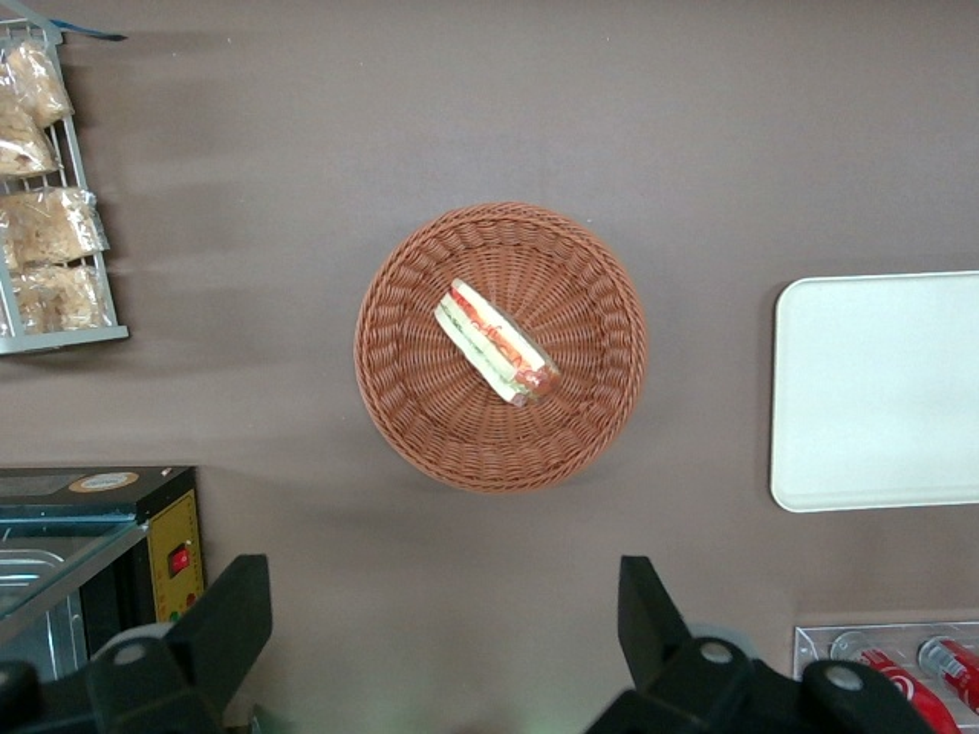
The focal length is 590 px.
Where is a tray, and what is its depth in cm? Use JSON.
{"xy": [875, 396], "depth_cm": 63.3}
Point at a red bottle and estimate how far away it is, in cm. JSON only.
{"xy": [851, 646], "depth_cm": 69.2}
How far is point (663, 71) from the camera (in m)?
0.582
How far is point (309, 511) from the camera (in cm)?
64.7
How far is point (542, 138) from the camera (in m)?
0.590
